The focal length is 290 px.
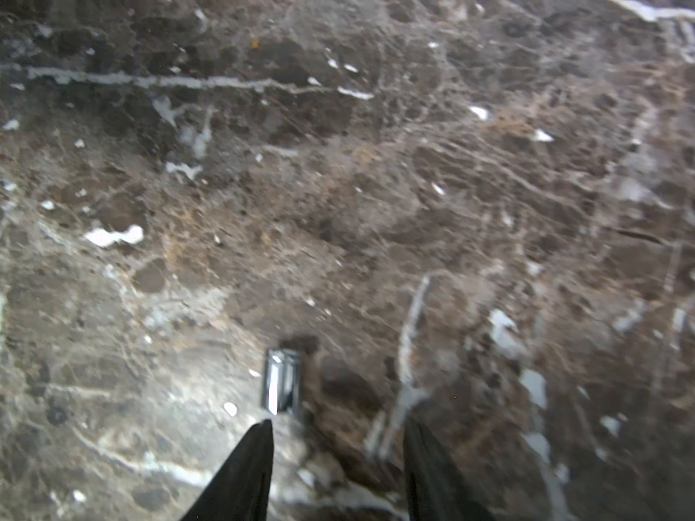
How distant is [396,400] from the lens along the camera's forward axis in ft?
0.38

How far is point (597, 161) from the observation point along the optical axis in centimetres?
13.2

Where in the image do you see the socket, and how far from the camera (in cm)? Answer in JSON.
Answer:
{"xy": [282, 381], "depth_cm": 10.6}

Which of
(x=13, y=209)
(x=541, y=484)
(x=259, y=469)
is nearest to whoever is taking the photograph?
(x=259, y=469)

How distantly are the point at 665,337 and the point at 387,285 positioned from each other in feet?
0.35

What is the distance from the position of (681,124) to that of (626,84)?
2.7cm

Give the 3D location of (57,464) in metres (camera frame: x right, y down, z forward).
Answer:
(-0.123, 0.080, 0.116)

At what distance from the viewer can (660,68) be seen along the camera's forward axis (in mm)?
138

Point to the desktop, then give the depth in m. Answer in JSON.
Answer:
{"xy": [372, 180], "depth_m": 0.135}

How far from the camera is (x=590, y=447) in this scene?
0.361 ft

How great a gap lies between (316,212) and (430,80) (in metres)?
0.08

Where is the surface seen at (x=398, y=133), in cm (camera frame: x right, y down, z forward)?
(2.3, -5.5, 13.9)

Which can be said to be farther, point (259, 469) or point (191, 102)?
point (191, 102)

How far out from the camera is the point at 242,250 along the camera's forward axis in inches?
5.15

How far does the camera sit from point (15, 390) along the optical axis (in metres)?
0.12

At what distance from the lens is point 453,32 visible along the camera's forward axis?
0.15 meters

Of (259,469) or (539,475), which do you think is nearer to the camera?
(259,469)

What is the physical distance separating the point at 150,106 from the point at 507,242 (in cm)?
18.4

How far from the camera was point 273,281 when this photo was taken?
0.13 metres
